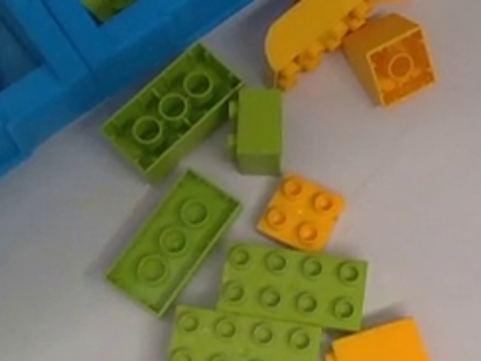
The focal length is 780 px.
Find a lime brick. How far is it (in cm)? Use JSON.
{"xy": [219, 350], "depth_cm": 33.2}
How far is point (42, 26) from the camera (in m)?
0.30
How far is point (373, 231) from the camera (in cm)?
37.1
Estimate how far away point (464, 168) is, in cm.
38.4
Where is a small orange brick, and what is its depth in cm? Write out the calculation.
Pixel: (302, 212)
Opposite edges: (271, 200), (332, 228)
Apparent size = sqrt((332 - 271)^2 + (228 - 200)^2) = 67 px
True size ≈ 3.1 cm
Distance = focal length * true size / apparent size = 780 * 3.1 / 67 = 36.1 cm
